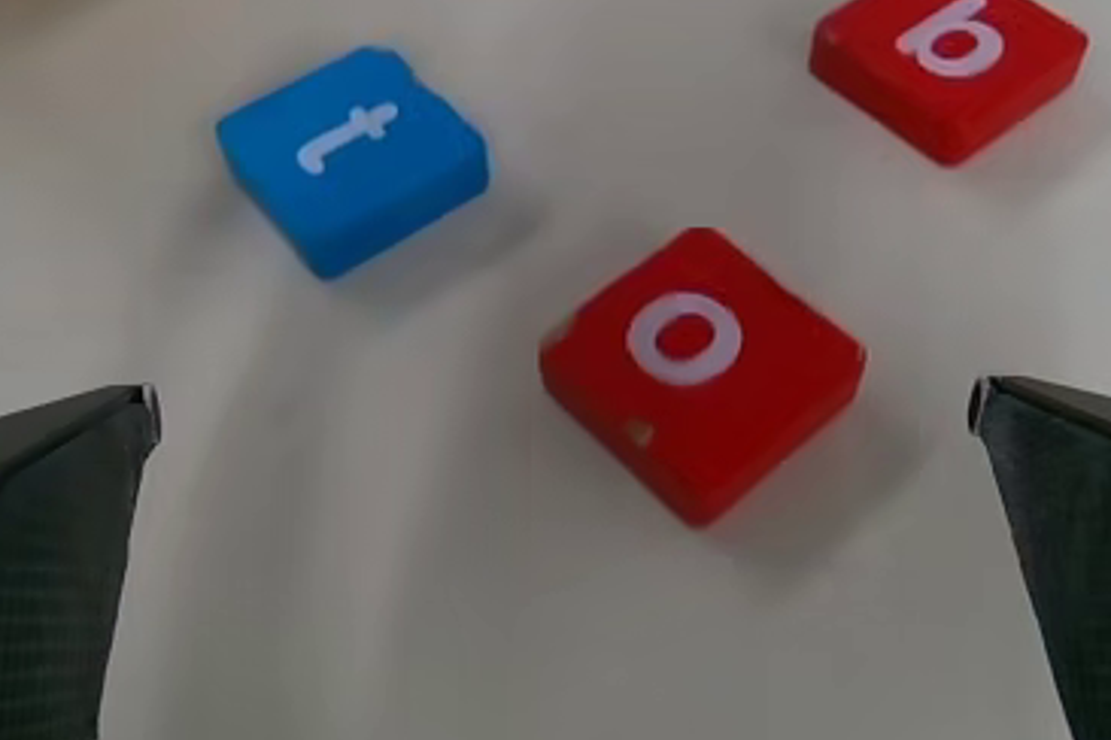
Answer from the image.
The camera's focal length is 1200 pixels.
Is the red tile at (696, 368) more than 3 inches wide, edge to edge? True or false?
false
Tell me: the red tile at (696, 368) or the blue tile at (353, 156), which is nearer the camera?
red tile
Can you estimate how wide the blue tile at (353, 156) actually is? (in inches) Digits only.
1.3
